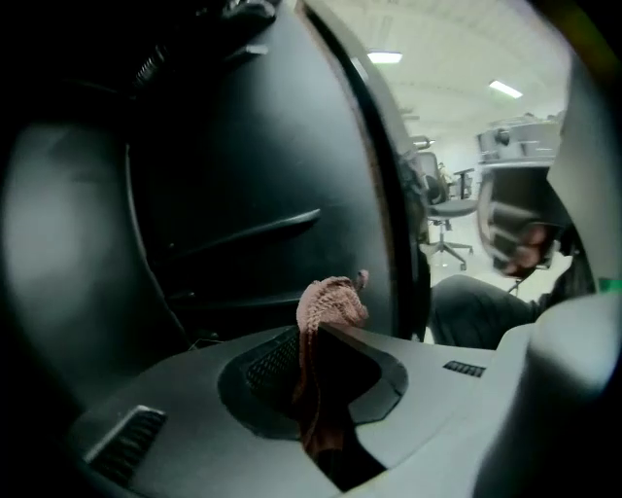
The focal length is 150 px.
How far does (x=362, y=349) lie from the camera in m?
0.066

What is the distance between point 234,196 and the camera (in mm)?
124

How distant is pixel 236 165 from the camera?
120mm

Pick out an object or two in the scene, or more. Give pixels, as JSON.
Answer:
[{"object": "pink cloth", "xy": [330, 304]}, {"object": "office chair", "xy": [442, 209]}]

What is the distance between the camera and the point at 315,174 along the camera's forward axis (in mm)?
117

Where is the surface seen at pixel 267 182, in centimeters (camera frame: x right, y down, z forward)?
(-3.9, -5.6, 12.0)

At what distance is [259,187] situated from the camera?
0.121 m

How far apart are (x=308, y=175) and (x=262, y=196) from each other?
44 mm

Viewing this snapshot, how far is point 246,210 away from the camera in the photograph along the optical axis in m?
0.124

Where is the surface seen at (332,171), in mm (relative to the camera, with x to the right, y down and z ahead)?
(18, -64, 116)

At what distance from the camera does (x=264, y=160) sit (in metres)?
0.118

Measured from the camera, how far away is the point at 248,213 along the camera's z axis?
124mm
